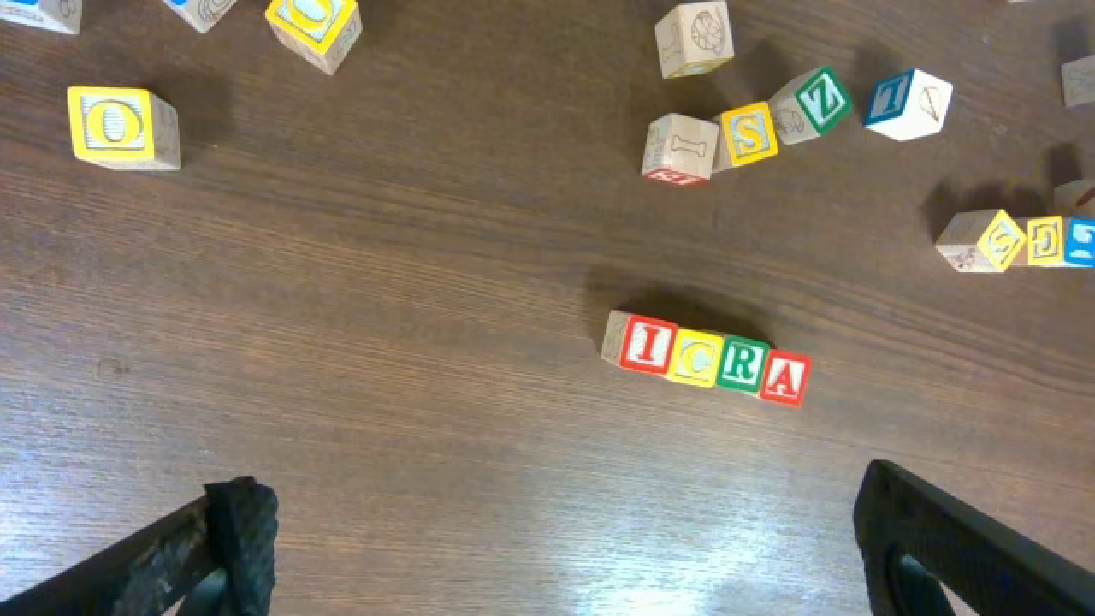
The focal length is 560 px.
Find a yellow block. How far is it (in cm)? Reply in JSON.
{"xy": [697, 348], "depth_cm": 31.3}
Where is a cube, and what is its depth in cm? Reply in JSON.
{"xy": [693, 35], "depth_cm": 29.7}
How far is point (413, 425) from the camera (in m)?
0.309
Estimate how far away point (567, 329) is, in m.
0.325
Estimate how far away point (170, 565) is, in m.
0.070
